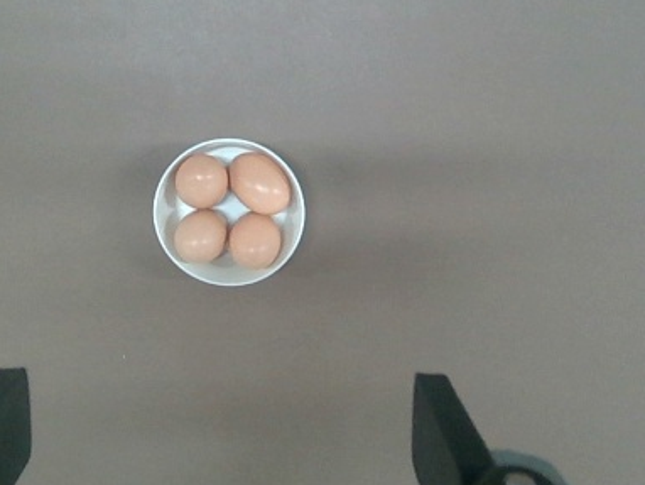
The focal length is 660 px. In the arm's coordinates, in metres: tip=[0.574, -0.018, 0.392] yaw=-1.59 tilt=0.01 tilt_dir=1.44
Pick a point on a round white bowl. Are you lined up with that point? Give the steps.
Round white bowl: at (227, 212)
Spot straight below the gripper: (257, 175)
Gap right in the image ~ -0.027 m
Gap up in the image ~ -0.036 m
Image right, in the arm's axes = (cos(yaw), sin(yaw)) = (cos(-1.59), sin(-1.59)) = (-0.019, -1.000)
Image up, in the arm's axes = (-sin(yaw), cos(yaw)) = (1.000, -0.019)
Move = gap right * image right + gap up * image up = -0.027 * (-0.019, -1.000) + (-0.036) * (1.000, -0.019) = (-0.035, 0.028) m
Target = tip + move = (0.574, -0.018) + (-0.035, 0.028) = (0.539, 0.010) m
Length of the move = sqrt((-0.035)**2 + 0.028**2) = 0.045 m
Lined up (within 0.02 m)? 0.045 >= 0.02, so no
